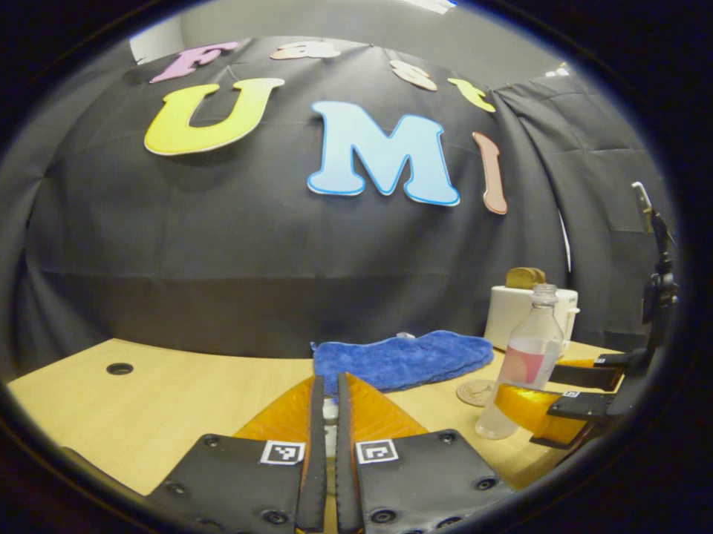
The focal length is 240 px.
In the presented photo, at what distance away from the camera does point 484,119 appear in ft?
2.097

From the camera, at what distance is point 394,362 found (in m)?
0.390

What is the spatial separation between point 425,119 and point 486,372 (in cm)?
73.0

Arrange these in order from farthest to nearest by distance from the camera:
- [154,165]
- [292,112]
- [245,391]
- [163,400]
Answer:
1. [292,112]
2. [154,165]
3. [245,391]
4. [163,400]

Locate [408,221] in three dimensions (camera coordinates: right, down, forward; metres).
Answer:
(0.118, -0.115, 0.510)

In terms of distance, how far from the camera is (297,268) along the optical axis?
0.437 meters

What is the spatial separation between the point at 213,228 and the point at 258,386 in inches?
13.18

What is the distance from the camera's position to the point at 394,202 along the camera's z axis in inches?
19.71

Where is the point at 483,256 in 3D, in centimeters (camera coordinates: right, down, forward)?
(34.7, -3.5, 58.3)

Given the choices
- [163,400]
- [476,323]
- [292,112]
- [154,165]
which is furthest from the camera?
[476,323]

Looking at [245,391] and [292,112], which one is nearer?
[245,391]

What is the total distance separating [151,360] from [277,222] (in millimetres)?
413

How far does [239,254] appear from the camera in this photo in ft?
1.318

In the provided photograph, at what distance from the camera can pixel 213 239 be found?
38.5 centimetres

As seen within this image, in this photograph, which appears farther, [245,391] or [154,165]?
[154,165]

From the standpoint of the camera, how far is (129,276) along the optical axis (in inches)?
12.61

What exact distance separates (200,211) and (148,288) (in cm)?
21.1

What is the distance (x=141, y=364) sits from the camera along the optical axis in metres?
0.269

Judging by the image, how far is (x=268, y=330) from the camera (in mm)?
424

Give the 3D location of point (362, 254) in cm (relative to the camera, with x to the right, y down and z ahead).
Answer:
(1.3, -2.8, 47.7)

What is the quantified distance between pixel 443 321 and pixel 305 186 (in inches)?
18.62

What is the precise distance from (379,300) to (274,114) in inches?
21.43

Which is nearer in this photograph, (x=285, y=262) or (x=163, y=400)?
(x=163, y=400)
